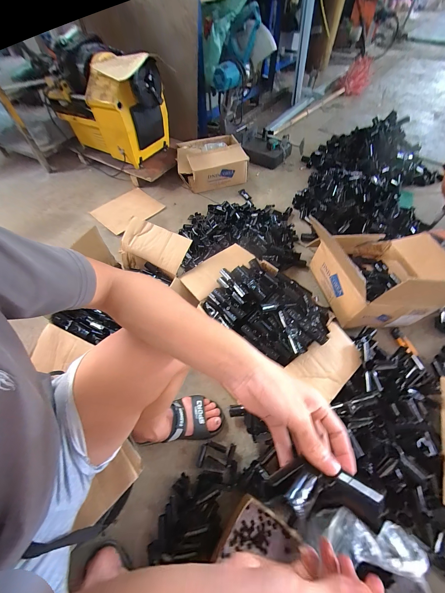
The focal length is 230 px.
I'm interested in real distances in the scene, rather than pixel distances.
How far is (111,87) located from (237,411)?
150.4cm

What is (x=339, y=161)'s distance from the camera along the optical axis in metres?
1.291

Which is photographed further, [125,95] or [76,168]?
[76,168]

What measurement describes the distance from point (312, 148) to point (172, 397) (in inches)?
70.29

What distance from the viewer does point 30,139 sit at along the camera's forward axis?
1.404m

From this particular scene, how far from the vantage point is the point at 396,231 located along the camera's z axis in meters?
1.028

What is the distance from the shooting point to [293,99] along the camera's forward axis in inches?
68.62

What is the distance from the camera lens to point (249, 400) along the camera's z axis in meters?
0.264

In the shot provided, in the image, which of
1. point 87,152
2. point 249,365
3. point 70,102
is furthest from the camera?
point 87,152

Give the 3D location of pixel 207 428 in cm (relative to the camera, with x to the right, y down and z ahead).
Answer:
(-4.1, 35.9, 62.1)

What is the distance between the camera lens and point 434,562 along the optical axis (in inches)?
19.51

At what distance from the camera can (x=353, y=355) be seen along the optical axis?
662mm

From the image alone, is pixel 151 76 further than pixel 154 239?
Yes

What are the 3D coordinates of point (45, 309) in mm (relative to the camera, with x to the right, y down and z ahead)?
(-198, 14, 257)

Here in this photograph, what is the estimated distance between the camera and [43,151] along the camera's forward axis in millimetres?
1541

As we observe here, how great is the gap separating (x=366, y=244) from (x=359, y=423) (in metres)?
0.672

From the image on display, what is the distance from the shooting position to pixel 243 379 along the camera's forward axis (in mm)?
260

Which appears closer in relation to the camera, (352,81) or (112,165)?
(112,165)

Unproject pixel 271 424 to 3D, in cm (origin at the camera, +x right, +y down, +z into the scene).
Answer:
(5.9, 15.6, 27.8)

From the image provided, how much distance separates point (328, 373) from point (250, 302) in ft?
0.943

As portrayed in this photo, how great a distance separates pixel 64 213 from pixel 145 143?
584 mm

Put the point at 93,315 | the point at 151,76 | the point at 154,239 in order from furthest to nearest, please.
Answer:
the point at 151,76 → the point at 154,239 → the point at 93,315

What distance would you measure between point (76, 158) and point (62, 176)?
0.501 ft
